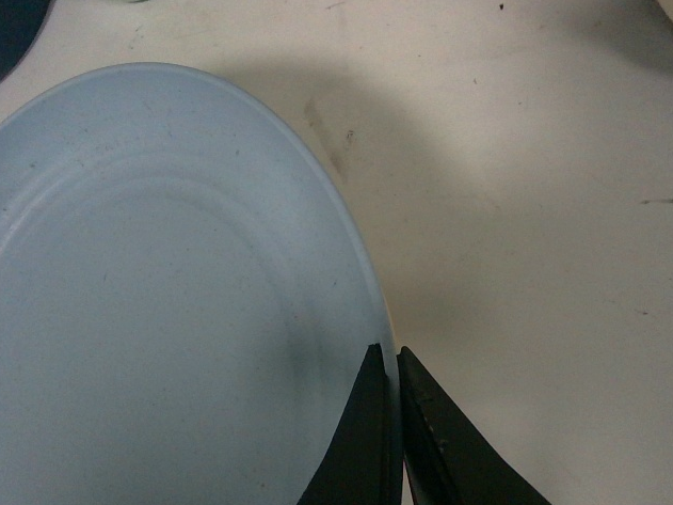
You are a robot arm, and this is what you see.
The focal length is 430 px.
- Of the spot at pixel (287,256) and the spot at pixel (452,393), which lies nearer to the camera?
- the spot at pixel (287,256)
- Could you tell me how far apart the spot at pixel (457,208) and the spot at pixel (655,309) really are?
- roughly 2.8 in
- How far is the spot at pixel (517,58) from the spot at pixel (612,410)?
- roughly 5.1 in
